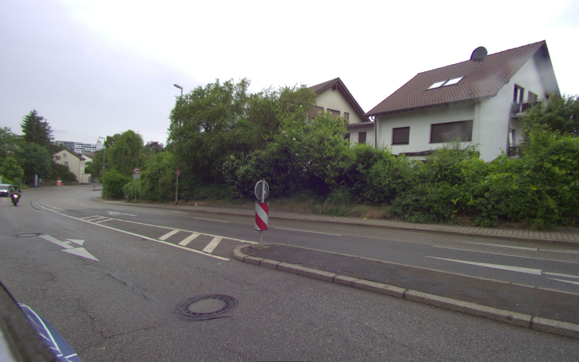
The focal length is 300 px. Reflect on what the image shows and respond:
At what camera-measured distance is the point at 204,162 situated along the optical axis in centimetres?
2315

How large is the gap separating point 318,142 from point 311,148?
54 centimetres

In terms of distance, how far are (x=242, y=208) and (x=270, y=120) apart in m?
6.20

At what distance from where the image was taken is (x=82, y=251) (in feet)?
24.7

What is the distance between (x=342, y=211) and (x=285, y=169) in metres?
4.75

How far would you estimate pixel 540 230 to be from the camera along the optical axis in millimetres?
10465

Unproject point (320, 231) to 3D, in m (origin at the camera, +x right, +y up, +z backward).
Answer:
(1.36, -1.90, -11.53)

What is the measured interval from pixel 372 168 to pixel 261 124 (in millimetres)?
10268

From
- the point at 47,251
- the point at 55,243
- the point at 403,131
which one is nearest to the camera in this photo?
the point at 47,251

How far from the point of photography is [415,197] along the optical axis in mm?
13352

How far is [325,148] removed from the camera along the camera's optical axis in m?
16.4

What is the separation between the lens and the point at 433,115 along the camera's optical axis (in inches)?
860

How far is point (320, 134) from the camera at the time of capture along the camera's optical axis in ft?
54.1

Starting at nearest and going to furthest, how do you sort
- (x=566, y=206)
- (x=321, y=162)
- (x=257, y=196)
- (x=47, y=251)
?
1. (x=47, y=251)
2. (x=566, y=206)
3. (x=321, y=162)
4. (x=257, y=196)

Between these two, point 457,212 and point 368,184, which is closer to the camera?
point 457,212

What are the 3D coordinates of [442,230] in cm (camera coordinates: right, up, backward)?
(585, -181, -1117)

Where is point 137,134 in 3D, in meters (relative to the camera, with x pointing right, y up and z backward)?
(-24.69, 7.38, -50.22)

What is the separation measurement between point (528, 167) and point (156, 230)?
45.7 feet

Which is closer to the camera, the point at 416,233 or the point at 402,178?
the point at 416,233

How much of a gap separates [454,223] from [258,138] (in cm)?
1314

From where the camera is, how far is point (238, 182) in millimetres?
20809

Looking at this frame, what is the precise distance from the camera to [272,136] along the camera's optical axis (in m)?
19.4

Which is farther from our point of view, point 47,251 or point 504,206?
point 504,206
